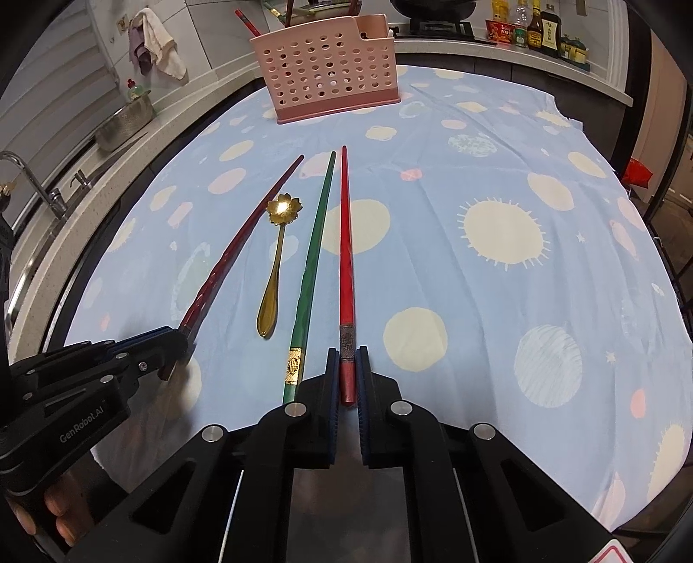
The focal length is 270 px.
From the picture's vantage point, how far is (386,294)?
15.1 cm

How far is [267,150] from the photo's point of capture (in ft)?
0.91

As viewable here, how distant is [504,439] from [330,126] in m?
0.34

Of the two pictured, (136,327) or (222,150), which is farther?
(222,150)

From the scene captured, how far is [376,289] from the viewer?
154 mm

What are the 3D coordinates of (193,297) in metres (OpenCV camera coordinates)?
(-0.115, 0.004, 0.177)

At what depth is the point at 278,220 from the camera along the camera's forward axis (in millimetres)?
197

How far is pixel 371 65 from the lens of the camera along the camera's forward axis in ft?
0.87

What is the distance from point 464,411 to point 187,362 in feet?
0.54

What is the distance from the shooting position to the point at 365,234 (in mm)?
177

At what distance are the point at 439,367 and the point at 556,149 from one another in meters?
0.30

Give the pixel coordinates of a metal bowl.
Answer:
[126,126]

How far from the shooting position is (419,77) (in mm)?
373

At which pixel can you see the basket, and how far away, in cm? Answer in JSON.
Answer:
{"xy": [327, 69], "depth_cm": 26.5}

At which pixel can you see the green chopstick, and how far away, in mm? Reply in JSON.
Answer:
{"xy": [312, 259], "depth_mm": 173}

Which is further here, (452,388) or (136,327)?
(136,327)

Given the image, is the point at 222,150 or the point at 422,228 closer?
the point at 422,228

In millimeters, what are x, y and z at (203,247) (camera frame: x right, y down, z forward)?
(-124, -37, 204)

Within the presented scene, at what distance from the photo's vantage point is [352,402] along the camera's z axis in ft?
0.38

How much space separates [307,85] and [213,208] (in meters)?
0.22

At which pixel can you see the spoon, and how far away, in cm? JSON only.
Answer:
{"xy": [274, 269], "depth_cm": 17.5}

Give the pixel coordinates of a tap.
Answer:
(30, 182)

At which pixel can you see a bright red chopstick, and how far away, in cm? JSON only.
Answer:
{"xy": [345, 242], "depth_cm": 17.4}
